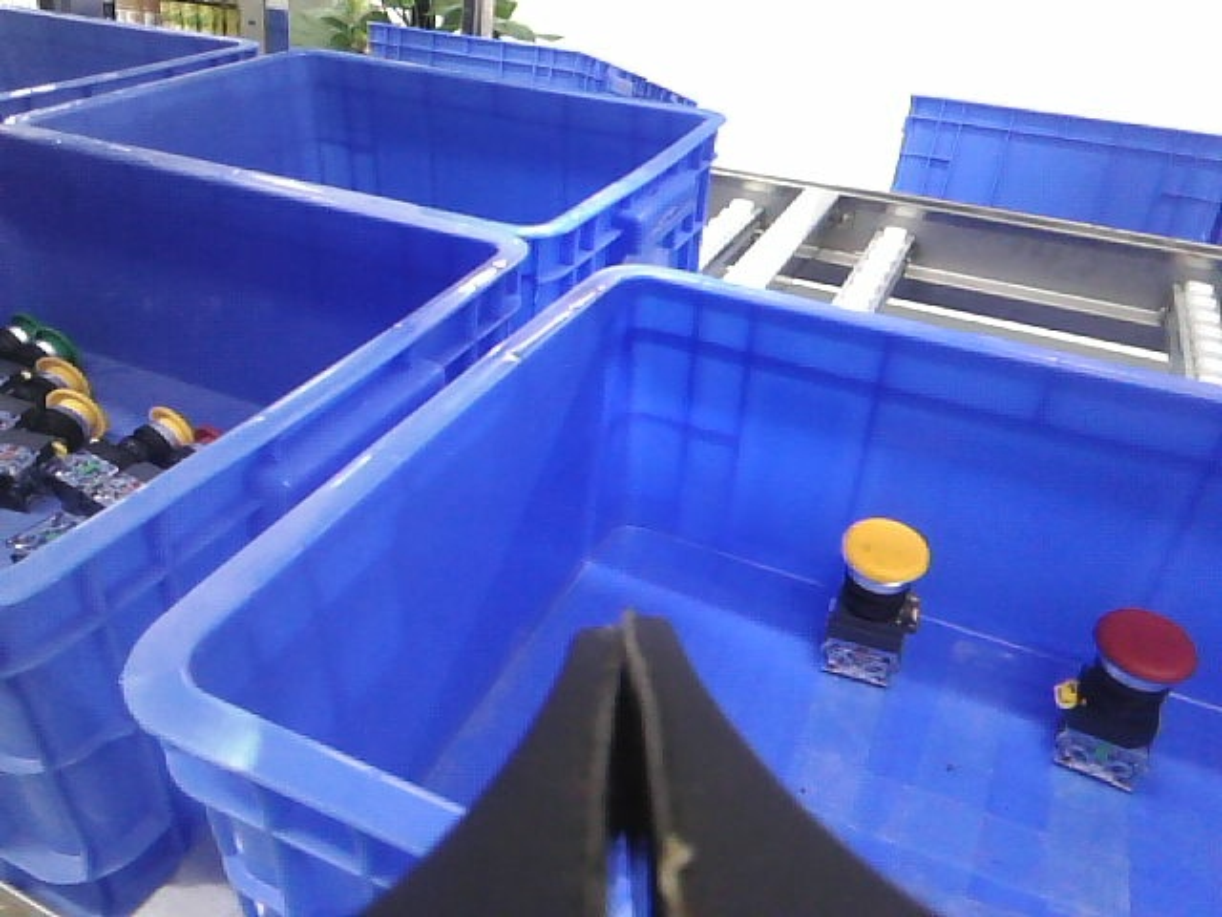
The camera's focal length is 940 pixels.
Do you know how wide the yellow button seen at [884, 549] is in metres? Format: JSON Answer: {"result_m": 0.038}
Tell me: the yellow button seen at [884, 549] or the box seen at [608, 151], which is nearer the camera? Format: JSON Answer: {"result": "yellow button"}
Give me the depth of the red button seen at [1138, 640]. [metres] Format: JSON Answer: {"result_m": 0.388}
